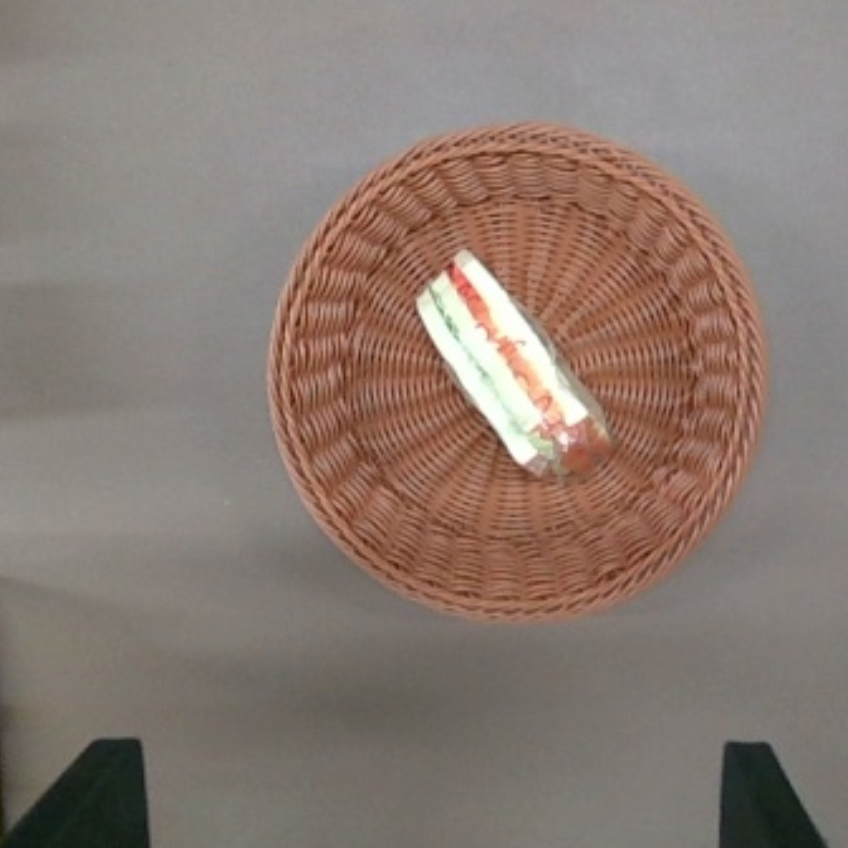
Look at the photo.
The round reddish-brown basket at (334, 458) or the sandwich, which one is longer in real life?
the round reddish-brown basket
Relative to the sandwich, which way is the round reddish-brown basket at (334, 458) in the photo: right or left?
left
